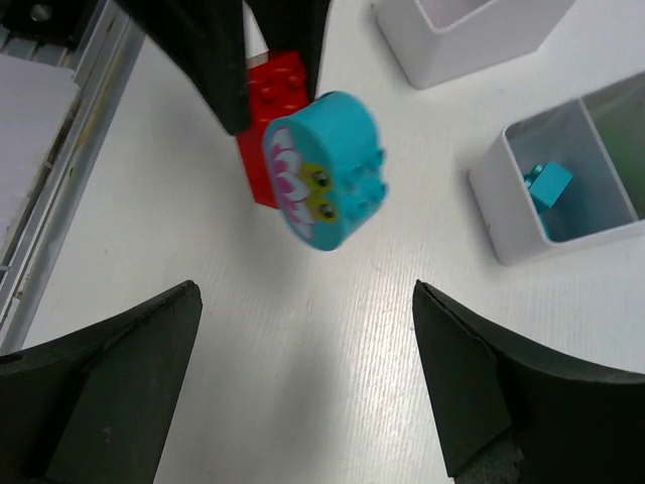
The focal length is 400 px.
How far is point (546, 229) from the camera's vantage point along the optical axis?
1.065 feet

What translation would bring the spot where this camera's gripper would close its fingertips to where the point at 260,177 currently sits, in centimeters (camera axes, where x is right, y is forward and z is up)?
(-2.3, 3.6, 4.9)

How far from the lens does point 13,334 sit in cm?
30.6

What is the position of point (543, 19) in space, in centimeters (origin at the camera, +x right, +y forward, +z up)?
(19.0, 33.5, 19.6)

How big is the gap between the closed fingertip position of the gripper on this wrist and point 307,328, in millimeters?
167

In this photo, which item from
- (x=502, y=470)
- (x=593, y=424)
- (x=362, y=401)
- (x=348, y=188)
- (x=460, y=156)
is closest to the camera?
(x=593, y=424)

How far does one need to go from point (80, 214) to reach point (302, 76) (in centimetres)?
25.5

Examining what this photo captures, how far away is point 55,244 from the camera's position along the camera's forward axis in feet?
1.067

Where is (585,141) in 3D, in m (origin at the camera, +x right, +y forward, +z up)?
(0.179, 0.266, 0.072)

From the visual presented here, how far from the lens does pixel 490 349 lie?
3.37 inches

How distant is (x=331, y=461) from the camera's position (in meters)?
0.285

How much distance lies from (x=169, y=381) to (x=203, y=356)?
19.0cm

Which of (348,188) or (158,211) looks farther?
(158,211)

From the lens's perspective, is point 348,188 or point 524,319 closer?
point 348,188

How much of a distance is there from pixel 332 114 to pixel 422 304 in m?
0.079

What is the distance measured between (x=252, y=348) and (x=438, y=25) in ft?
1.136

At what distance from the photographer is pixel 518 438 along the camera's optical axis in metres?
0.071

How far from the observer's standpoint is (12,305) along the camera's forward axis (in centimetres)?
31.1

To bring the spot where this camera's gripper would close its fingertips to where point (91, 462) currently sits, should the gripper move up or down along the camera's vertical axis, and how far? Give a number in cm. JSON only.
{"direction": "down", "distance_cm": 2.8}

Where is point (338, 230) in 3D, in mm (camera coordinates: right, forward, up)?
(6, 167, 7)

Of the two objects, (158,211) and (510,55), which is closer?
(158,211)

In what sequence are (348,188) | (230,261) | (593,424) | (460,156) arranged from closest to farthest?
(593,424) → (348,188) → (230,261) → (460,156)

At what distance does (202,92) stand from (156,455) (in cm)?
13.2

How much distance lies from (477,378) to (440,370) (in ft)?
0.092

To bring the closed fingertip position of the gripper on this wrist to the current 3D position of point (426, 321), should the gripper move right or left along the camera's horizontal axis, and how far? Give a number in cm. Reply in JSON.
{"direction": "right", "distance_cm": 4.1}

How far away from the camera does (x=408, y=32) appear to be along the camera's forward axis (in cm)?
33.7

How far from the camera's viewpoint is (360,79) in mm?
371
